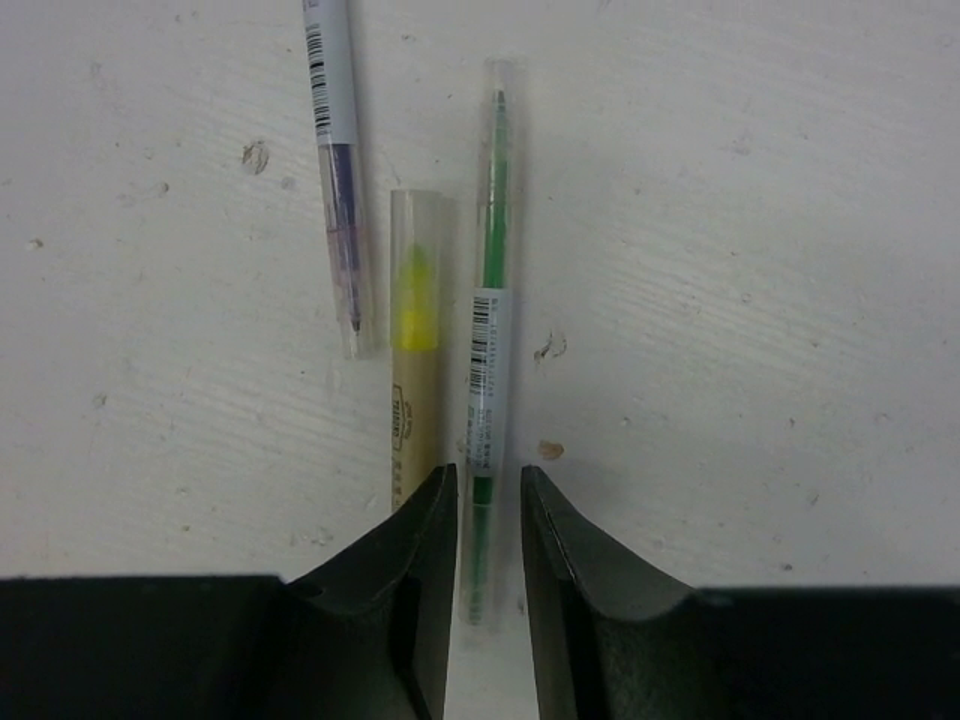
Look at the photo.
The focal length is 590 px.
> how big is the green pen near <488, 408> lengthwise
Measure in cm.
15.0 cm.
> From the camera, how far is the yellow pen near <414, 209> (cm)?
14.3 cm.
